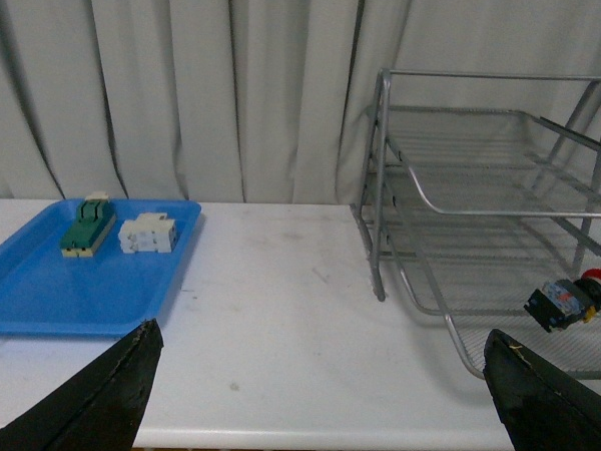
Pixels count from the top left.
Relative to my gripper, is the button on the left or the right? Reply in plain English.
In this image, the button sits on the gripper's right.
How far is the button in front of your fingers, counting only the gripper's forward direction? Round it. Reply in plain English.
The axial distance from the jaws to the button is 7 in.
